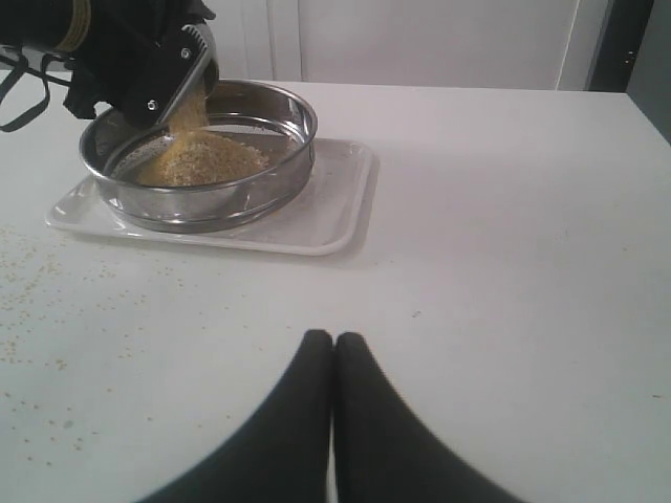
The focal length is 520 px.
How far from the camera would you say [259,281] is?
0.397 m

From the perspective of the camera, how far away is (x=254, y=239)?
43.5 cm

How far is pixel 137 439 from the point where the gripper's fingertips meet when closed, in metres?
0.225

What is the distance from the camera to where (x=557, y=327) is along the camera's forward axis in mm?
353

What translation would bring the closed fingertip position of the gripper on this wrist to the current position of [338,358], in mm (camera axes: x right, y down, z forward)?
(1, -6, -18)

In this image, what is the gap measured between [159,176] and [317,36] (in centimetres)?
52.9

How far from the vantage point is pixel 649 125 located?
1.920 ft

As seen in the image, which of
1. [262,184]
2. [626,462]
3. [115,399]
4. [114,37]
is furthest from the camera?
[262,184]

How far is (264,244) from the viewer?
423 mm

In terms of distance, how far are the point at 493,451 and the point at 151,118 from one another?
0.326 m

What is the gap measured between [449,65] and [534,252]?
22.54 inches

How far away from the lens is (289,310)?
0.372 metres

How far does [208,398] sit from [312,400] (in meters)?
0.253

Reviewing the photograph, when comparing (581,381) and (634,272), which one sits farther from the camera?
(634,272)

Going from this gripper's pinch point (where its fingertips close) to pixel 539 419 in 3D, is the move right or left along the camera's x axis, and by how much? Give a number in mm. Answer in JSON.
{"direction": "right", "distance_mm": 118}

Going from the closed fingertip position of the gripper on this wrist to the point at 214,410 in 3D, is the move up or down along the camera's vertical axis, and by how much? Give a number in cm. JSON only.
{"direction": "down", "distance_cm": 7.6}

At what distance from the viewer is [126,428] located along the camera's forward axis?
301 millimetres

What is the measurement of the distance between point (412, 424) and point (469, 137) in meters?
0.529

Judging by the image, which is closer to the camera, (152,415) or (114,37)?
(152,415)

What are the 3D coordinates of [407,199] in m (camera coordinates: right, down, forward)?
(0.068, -0.027, 0.481)

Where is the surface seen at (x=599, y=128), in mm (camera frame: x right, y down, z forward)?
(296, -112, 582)

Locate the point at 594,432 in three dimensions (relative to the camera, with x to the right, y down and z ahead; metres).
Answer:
(0.146, 0.114, 0.292)

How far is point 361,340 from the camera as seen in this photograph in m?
0.345

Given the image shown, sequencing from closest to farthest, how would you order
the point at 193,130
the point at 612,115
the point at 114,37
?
the point at 114,37 → the point at 193,130 → the point at 612,115

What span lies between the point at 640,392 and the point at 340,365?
0.288m

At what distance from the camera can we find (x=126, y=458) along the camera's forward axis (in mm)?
287
